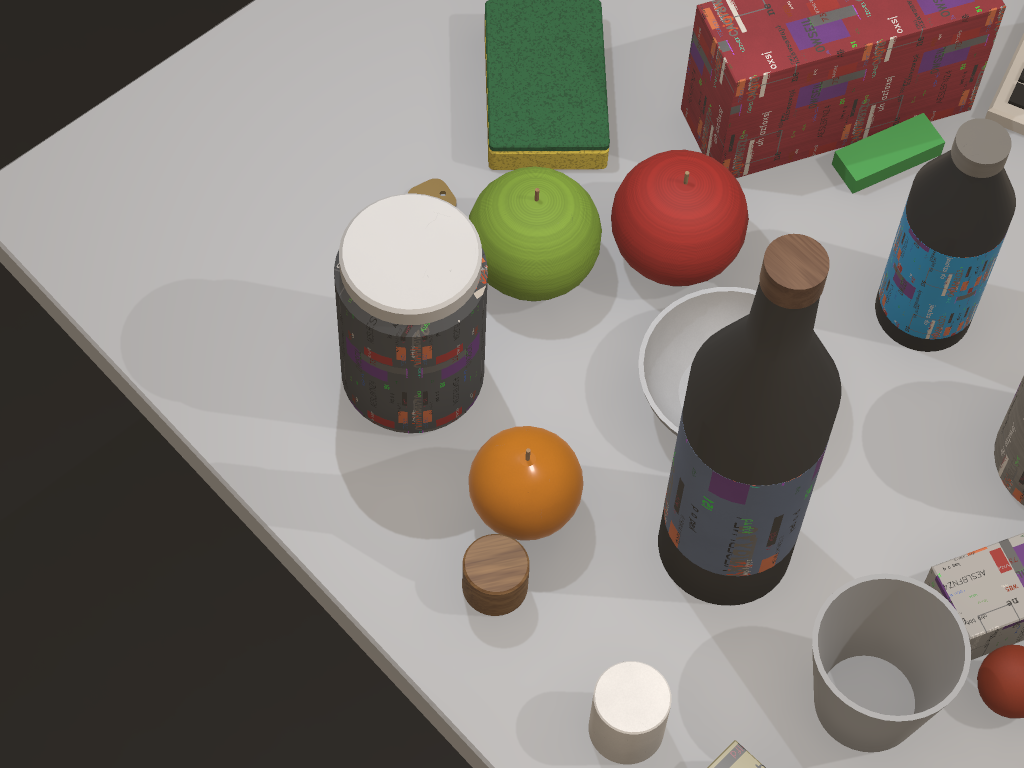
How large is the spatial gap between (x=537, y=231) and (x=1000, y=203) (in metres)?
0.26

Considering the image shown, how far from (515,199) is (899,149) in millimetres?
260

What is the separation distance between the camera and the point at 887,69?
4.531 feet

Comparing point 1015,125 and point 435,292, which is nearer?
point 435,292

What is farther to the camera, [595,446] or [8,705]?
[8,705]

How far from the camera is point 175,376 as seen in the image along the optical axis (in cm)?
135.0

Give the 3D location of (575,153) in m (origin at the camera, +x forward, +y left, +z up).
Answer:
(1.412, -0.039, 0.141)

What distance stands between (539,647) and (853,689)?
174mm

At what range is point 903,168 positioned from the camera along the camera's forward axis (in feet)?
4.70

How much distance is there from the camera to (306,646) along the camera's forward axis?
207.1 centimetres

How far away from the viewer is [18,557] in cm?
210.6

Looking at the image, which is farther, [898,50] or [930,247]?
[898,50]

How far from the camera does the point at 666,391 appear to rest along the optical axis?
4.406 ft

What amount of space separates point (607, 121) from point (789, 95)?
0.12 meters

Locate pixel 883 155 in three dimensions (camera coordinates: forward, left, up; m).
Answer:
(1.423, -0.230, 0.141)

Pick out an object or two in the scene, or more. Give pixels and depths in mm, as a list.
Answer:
- jar (411, 312): 1218 mm
- cylinder (629, 712): 1205 mm

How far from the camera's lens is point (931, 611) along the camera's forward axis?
121.7 cm

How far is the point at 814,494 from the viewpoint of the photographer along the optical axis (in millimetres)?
1324
